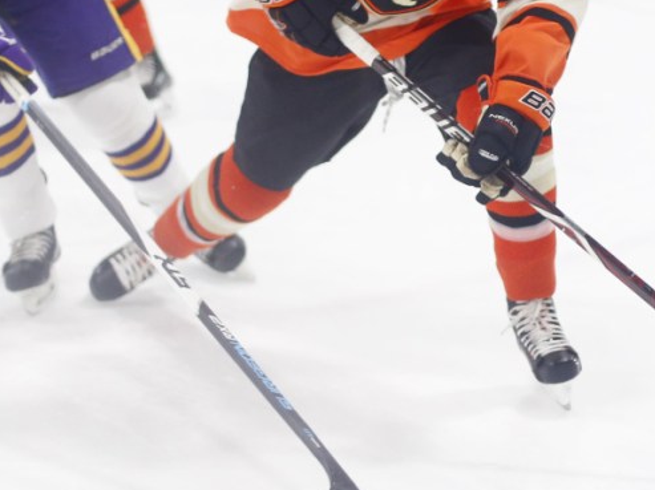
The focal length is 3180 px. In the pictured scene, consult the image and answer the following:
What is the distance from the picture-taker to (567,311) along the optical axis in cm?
603

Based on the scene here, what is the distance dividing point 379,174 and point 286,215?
22.3 inches

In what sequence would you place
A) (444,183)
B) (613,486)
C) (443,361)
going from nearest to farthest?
(613,486), (443,361), (444,183)

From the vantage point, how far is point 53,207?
623 centimetres

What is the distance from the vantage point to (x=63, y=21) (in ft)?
19.6

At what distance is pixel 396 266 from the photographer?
21.3ft

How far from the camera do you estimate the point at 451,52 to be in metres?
5.24

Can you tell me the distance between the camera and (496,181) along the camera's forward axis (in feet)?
15.6

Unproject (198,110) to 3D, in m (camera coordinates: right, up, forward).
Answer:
(-0.34, 0.36, 8.48)

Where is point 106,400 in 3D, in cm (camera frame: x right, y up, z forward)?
(-37, -26, 535)

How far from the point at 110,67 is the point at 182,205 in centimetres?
40

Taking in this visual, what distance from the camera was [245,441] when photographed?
506 cm

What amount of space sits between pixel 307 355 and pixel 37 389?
0.54 m

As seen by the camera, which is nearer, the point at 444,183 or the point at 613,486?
the point at 613,486

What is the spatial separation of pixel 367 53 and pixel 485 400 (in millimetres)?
706

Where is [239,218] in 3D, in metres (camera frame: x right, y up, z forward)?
(-0.15, 0.05, 5.61)

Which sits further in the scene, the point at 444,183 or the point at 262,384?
the point at 444,183

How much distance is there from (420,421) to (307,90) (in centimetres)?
59

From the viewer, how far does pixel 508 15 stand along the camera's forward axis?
498cm

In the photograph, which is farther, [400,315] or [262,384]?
[400,315]

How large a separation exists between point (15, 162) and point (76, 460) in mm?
1194

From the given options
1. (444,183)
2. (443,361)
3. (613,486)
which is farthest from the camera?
(444,183)

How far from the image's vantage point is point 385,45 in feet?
17.2
